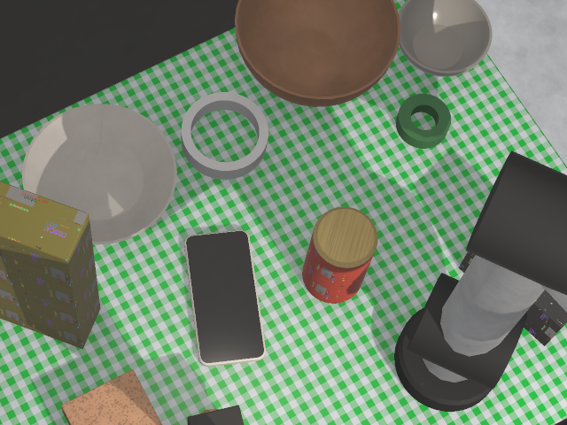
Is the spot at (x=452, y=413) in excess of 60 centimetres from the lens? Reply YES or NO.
YES
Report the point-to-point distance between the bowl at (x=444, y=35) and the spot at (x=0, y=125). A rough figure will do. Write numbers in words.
Eighty-six centimetres
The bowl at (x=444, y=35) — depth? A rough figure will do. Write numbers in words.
One hundred sixty-four centimetres
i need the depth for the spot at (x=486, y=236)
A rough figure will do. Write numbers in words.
One hundred six centimetres
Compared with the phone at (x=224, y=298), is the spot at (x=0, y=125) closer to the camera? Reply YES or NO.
NO
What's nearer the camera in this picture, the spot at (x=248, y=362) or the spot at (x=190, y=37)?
The spot at (x=248, y=362)
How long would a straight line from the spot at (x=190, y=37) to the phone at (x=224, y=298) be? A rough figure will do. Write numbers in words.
Ninety centimetres
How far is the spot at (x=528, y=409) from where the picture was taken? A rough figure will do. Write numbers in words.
One hundred forty-eight centimetres
